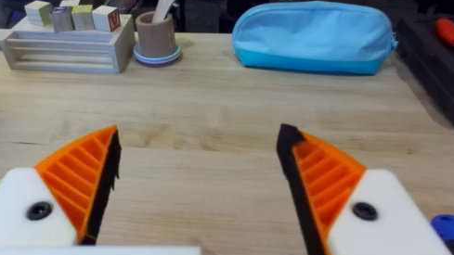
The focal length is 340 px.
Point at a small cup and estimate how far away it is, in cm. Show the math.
Location: (156, 32)
Edges: (138, 37), (173, 32)
Size in the image = sqrt((173 - 138)^2 + (37 - 32)^2) = 35 px
True size ≈ 5.5 cm
Distance = focal length * true size / size in the image = 340 * 5.5 / 35 = 53.4 cm
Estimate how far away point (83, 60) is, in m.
0.538
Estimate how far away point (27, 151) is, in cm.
40.4
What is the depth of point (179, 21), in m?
2.662
